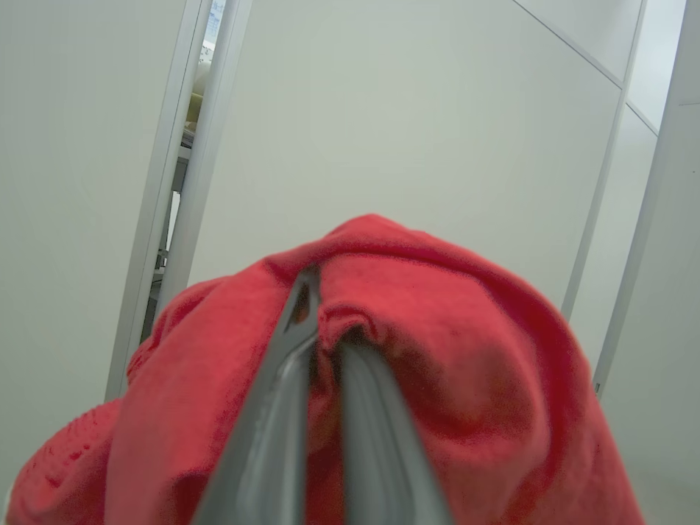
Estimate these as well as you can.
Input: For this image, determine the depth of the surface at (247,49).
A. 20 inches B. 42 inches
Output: A
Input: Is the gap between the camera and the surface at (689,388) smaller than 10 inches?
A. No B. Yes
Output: A
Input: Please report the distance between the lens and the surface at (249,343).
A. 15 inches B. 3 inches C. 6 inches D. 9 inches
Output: B
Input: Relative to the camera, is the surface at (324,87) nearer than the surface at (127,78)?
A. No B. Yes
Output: A
